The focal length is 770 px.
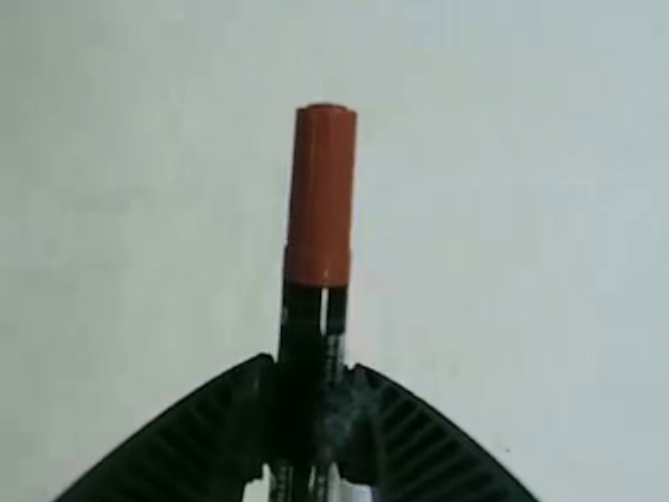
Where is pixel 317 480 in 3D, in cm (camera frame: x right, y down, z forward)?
(-0.3, 3.8, 12.9)

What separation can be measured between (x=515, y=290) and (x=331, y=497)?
0.17m

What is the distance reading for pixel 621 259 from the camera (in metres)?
0.29

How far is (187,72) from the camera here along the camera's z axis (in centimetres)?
26.6

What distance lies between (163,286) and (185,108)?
0.06 meters

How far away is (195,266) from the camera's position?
0.27 meters

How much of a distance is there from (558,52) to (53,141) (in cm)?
18.0

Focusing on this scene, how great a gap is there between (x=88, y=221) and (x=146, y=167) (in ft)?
0.09

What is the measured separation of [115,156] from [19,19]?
0.177 feet

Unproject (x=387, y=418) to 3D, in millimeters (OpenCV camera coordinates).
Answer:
(8, 26, 120)

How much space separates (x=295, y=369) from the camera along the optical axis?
0.431ft

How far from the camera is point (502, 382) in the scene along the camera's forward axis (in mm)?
289

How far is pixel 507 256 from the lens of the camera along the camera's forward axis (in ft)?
0.94

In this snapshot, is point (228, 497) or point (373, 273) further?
point (373, 273)

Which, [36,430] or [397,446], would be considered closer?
[397,446]

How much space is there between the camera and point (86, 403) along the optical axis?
26.9 centimetres

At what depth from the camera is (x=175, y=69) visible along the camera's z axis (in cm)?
26.5

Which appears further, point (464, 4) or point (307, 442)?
point (464, 4)

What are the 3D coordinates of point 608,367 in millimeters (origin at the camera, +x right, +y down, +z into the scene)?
(103, 44, 295)

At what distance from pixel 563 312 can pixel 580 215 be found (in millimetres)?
37

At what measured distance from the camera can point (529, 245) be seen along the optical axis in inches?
11.30
